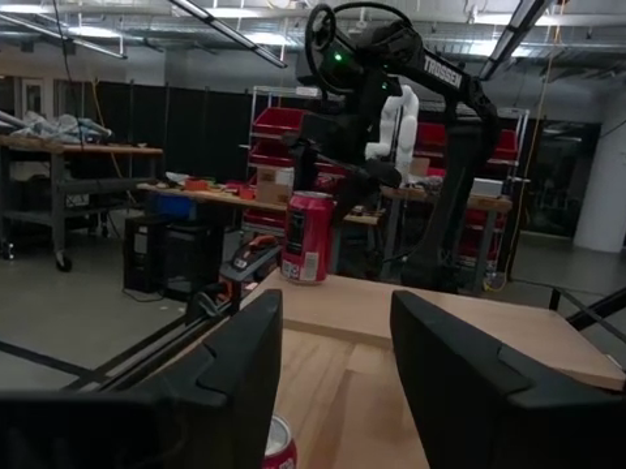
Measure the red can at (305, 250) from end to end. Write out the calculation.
True size ≈ 12.2 cm
Opposite edges: (302, 282), (313, 192)
Apparent size = √((313 - 302)² + (282 - 192)²) = 91 px
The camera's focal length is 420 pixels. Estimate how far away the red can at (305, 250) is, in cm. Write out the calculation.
Distance from the camera = focal length × true size / apparent size = 420 × 12.2 / 91 = 56.3 cm
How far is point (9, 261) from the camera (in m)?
3.414
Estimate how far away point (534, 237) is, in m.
4.901
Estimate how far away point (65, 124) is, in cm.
342.4
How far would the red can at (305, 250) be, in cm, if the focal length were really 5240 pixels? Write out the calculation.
Distance from the camera = focal length × true size / apparent size = 5240 × 12.2 / 91 = 702.5 cm
